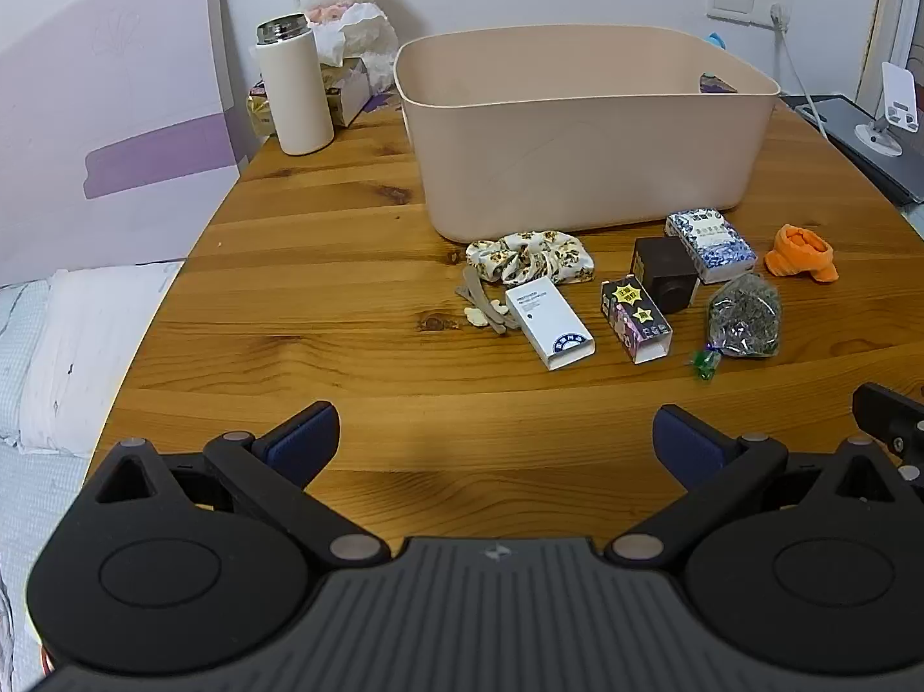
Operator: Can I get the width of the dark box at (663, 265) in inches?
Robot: 2.1
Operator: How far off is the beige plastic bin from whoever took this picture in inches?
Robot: 11.4
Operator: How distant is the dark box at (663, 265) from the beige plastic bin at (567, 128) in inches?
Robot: 4.2
